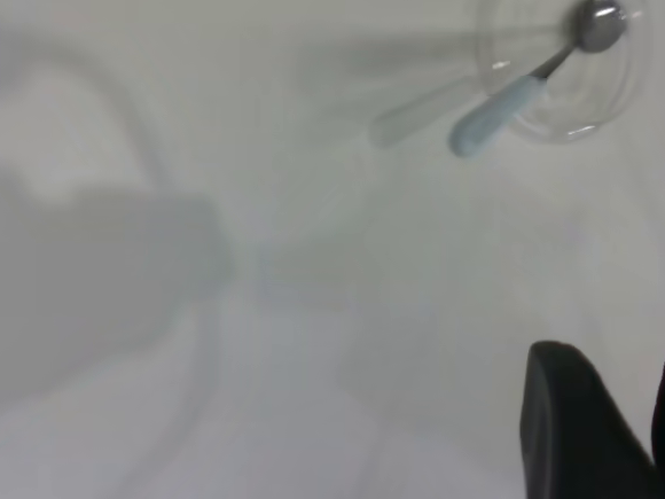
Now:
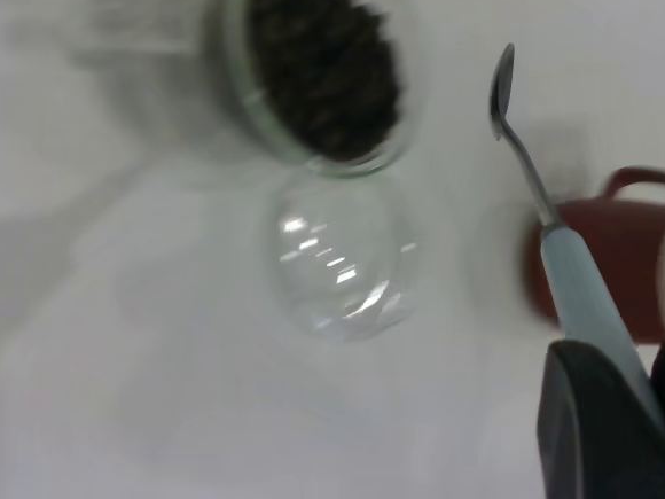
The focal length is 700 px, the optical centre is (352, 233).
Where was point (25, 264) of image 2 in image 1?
out of view
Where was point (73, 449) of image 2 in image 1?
[324, 128]
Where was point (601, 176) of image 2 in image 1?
out of view
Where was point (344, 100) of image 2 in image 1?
out of view
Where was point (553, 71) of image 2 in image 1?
out of view
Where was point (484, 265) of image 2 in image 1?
out of view
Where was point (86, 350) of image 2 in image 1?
[341, 34]
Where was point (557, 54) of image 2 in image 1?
out of view
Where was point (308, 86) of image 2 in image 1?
out of view
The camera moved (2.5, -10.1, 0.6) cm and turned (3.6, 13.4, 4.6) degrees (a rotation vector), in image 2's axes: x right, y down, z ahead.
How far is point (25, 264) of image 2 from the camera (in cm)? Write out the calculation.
In image 1: out of view, so can't triangulate
Estimated depth ≈ 24.9 cm
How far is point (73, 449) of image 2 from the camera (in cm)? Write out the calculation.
In image 1: (324, 128)
Lens distortion: small
Without the rotation = (324, 128) rotated by (-3.6, -13.4, -4.6) degrees = (149, 179)
Parallax in y = 179 − 449 = -270 px
Pixels from centre = 179 − 233 = -54 px
Depth = (focal length × move down − pixels from centre × move ahead) / parallax = (700 × (-10.1) − (-54) × 0.6) / (-270) = (-7070 − (-32.4)) / (-270) = -7037.6 / (-270) = 26.1 cm
